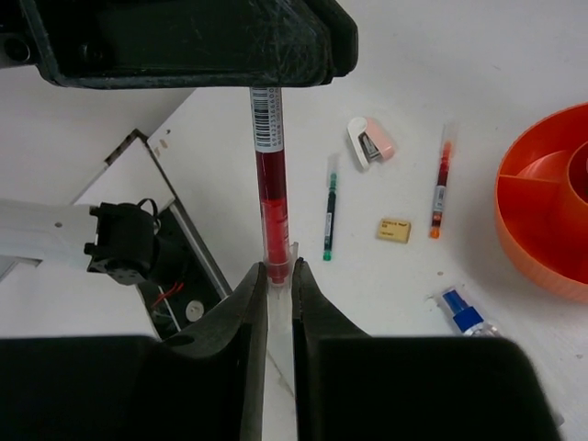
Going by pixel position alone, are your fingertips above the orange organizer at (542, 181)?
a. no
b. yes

a

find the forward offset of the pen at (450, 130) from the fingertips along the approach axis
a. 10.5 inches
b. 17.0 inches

a

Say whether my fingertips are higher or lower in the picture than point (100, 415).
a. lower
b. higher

b

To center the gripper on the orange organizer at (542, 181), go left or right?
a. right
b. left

a

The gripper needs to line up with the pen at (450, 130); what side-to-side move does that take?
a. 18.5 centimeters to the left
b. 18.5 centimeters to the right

b

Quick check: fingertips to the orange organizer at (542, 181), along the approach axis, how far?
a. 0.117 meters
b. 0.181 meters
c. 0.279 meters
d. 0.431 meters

a

